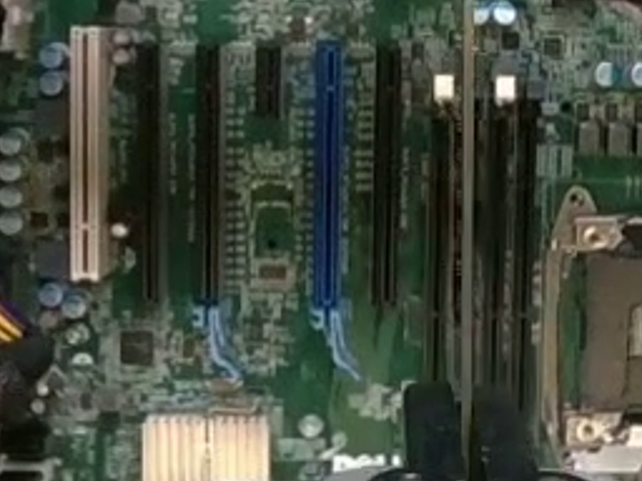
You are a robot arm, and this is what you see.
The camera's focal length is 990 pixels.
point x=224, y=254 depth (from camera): 14 inches
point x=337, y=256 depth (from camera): 13 inches
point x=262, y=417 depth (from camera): 14 inches
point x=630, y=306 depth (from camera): 14 inches
